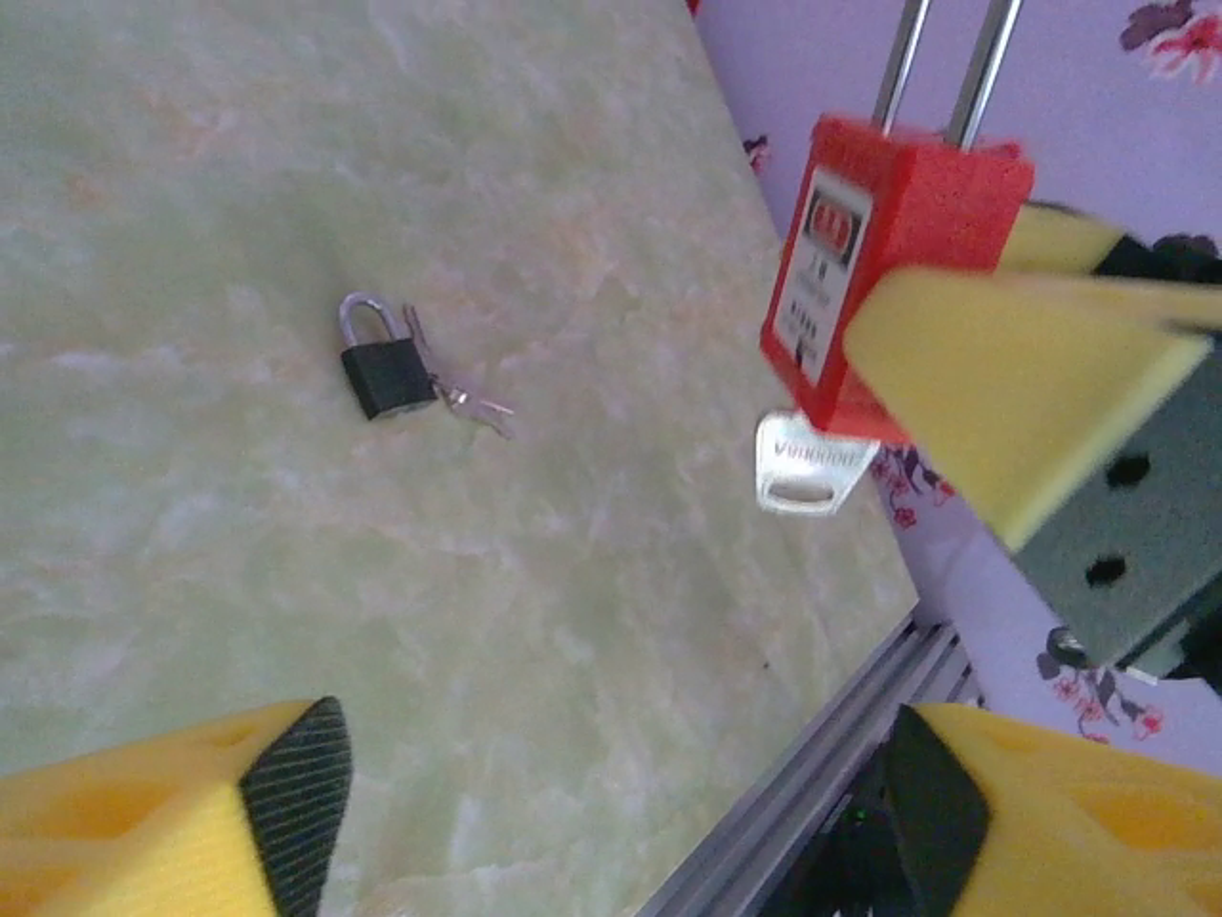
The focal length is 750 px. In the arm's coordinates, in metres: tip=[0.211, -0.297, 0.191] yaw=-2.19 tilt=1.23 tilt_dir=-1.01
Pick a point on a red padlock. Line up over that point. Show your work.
Red padlock: pixel (888, 201)
Spot straight below the gripper: (137, 795)
Error right in the picture ≈ 0.006 m
Error up in the picture ≈ 0.062 m
Picture right, in the arm's axes = (cos(yaw), sin(yaw)) = (cos(-2.19), sin(-2.19)) = (-0.580, -0.814)
Picture up, in the arm's axes = (-sin(yaw), cos(yaw)) = (0.814, -0.580)
Move = error right × picture right + error up × picture up = 0.006 × (-0.580, -0.814) + 0.062 × (0.814, -0.580) = (0.047, -0.041) m
Target = tip + move = (0.211, -0.297) + (0.047, -0.041) = (0.258, -0.338) m
Distance to move = √(0.047² + (-0.041)²) = 0.062 m
Lined up before the move (within 0.02 m)? 0.062 ≥ 0.02, so no
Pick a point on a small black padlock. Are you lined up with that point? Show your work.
Small black padlock: pixel (392, 383)
Spot straight below the gripper: (137, 795)
Error right in the picture ≈ 0.039 m
Error up in the picture ≈ 0.151 m
Picture right, in the arm's axes = (cos(yaw), sin(yaw)) = (cos(-2.19), sin(-2.19)) = (-0.580, -0.814)
Picture up, in the arm's axes = (-sin(yaw), cos(yaw)) = (0.814, -0.580)
Move = error right × picture right + error up × picture up = 0.039 × (-0.580, -0.814) + 0.151 × (0.814, -0.580) = (0.100, -0.119) m
Target = tip + move = (0.211, -0.297) + (0.100, -0.119) = (0.311, -0.416) m
Distance to move = √(0.100² + (-0.119)²) = 0.155 m
Lined up (within 0.02 m)? 0.155 ≥ 0.02, so no
